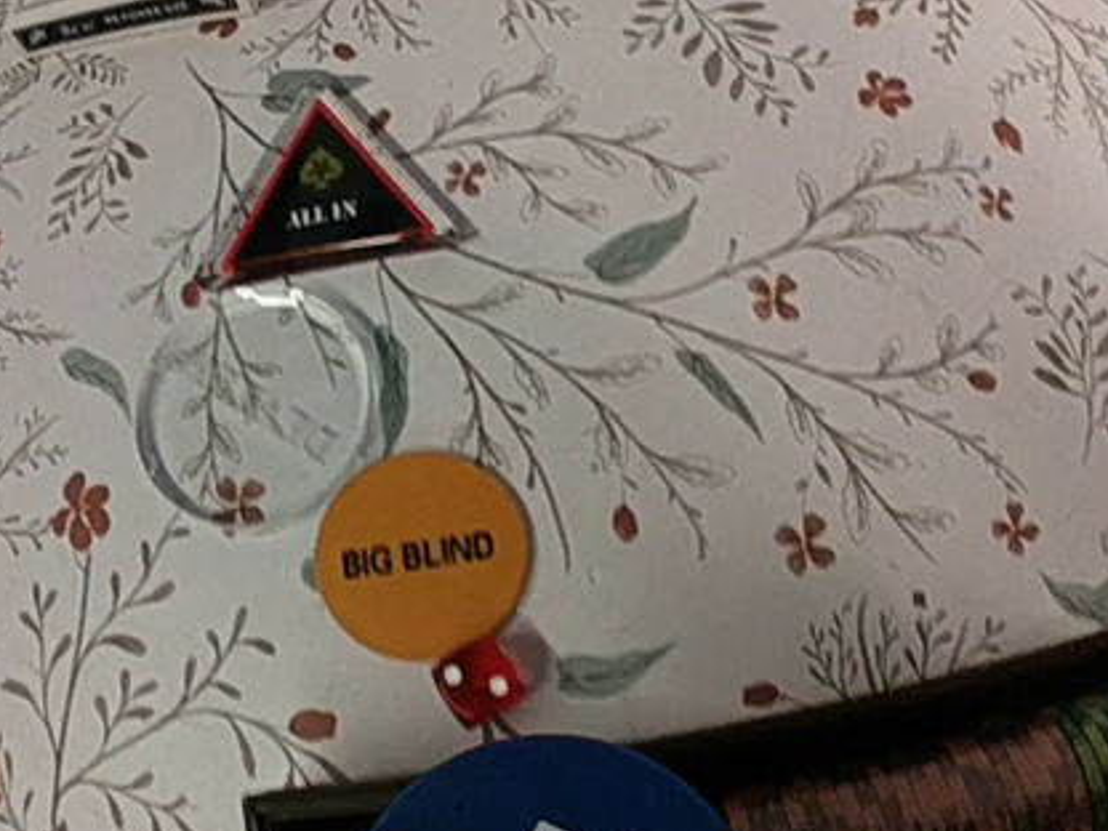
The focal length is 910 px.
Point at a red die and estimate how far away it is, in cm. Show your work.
Location: (480, 683)
Edge pixels: (446, 699), (520, 662)
Apparent size = √((520 - 446)² + (699 - 662)²) = 83 px
Physical size ≈ 1.8 cm
Depth = focal length × physical size / apparent size = 910 × 1.8 / 83 = 19.7 cm
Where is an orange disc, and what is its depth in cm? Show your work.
Location: (422, 557)
Edge pixels: (326, 603), (521, 505)
Apparent size = √((521 - 326)² + (603 - 505)²) = 218 px
Physical size ≈ 5.0 cm
Depth = focal length × physical size / apparent size = 910 × 5.0 / 218 = 20.9 cm
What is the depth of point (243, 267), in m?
0.224
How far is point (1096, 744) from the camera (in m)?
0.146
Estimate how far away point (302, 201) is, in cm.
23.0
